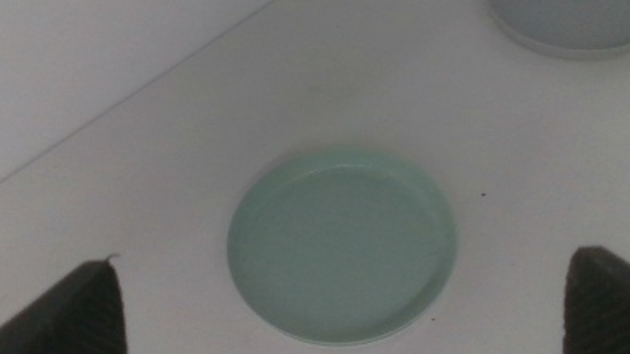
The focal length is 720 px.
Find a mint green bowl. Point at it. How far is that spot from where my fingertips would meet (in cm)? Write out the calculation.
Where the fingertips would meet: at (343, 311), depth ≈ 11.9 cm
Mint green bowl: at (342, 239), depth ≈ 60.5 cm
Forward = object depth − fingertip depth = 60.5 − 11.9 = 48.6 cm
Right of the fingertips ≈ 1.6 cm
Down from the fingertips ≈ 6.7 cm
Total distance = √(forward² + right² + down²) = √(48.6² + 1.6² + 6.7²) = 49.1 cm
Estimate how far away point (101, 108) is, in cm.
73.7
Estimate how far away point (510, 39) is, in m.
0.728
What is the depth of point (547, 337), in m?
0.530
